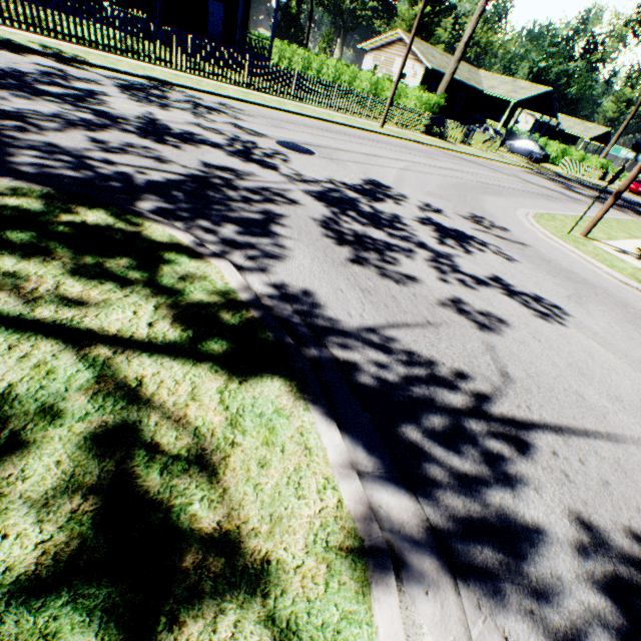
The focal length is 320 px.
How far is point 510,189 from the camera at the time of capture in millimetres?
14023

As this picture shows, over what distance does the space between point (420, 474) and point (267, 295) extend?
211 centimetres

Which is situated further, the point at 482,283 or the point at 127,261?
the point at 482,283

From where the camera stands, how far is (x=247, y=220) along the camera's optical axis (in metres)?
4.48

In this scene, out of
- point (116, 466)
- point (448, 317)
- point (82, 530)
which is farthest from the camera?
point (448, 317)

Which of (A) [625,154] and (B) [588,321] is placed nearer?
(B) [588,321]

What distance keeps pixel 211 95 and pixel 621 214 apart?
2290cm

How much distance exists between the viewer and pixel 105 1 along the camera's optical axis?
1955cm

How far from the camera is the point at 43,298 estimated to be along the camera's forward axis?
7.75 feet

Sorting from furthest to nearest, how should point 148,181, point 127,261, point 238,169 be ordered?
point 238,169
point 148,181
point 127,261

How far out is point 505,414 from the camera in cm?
292

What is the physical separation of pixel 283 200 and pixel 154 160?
217cm

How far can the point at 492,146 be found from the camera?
26828 millimetres

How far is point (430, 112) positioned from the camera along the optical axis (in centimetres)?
2128

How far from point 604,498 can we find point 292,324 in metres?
2.88

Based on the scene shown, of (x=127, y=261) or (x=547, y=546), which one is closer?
(x=547, y=546)

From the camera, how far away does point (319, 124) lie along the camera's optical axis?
1327cm

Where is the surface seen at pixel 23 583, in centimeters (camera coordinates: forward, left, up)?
(127, 118, -104)

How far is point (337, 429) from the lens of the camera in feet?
7.23

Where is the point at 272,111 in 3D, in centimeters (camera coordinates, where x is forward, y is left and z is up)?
(1251, 186, 815)

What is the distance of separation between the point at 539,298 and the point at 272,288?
14.8 ft

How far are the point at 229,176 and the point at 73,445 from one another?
5.05 m

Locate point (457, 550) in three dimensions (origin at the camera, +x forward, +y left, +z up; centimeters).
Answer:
(190, -81, -136)
